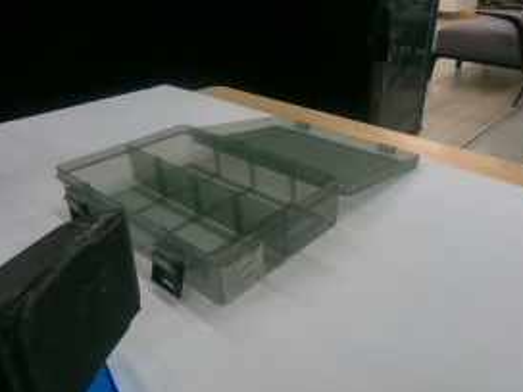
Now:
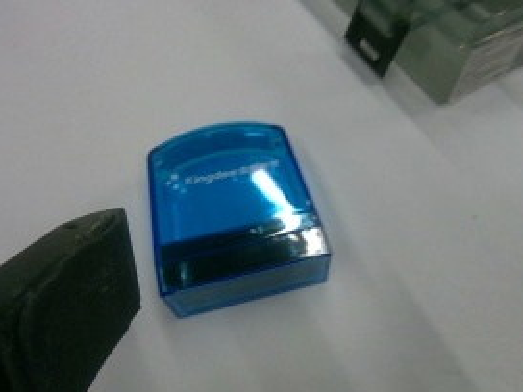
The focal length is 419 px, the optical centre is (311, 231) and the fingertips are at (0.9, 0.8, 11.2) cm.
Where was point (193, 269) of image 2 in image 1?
out of view
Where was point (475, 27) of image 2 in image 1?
[217, 257]
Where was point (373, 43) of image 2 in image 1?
[168, 279]
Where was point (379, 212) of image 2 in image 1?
[179, 386]
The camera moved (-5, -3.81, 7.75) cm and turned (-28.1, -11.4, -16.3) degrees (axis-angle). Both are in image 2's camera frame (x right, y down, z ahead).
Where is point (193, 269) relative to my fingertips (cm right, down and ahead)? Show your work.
Same point in image 1: out of view, so can't triangulate
Depth ~ 11.9 cm
Right of the camera = (x - centre x) * depth / focal length = (193 - 311) * 11.9 / 419 = -3.4 cm
Down from the camera = (y - centre y) * depth / focal length = (269 - 231) * 11.9 / 419 = 1.1 cm
Offset = (right, down, depth) - fingertips = (-3.4, 1.1, 11.9) - (0.9, 0.8, 11.2) = (-4.3, 0.3, 0.7) cm
Between the fingers? maybe
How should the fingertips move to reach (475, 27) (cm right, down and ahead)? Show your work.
Same point in image 1: (217, 257)
Lens distortion: small
With the camera's turn undone = (217, 257) rotated by (28.1, 11.4, 16.3) degrees = (325, 25)
Parallax in x = 325 - 475 = -150 px
Pixels from centre = 325 - 311 = 14 px
Depth = (focal length * move right - pixels from centre * move ahead) / parallax = (419 * (-5) - 14 * 7.75) / (-150) = (-2095 - 108.5) / (-150) = -2203.5 / (-150) = 14.7 cm
Right of the camera = (x - centre x) * depth / focal length = (475 - 311) * 14.7 / 419 = 5.8 cm
Down from the camera = (y - centre y) * depth / focal length = (27 - 231) * 14.7 / 419 = -7.2 cm
Offset = (right, down, depth) - fingertips = (5.8, -7.2, 14.7) - (0.9, 0.8, 11.2) = (4.9, -8.0, 3.5) cm
Between the fingers? no
